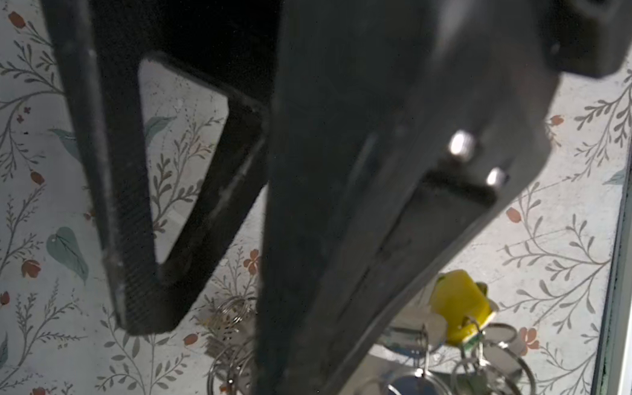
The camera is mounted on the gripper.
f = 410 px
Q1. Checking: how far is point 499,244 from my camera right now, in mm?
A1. About 257 mm.

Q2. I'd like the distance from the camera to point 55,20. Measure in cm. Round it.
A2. About 9 cm.

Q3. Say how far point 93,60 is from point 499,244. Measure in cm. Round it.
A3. About 24 cm.

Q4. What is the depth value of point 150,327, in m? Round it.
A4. About 0.10 m.

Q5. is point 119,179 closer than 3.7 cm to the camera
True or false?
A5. False.

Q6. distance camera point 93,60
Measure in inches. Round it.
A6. About 3 in.

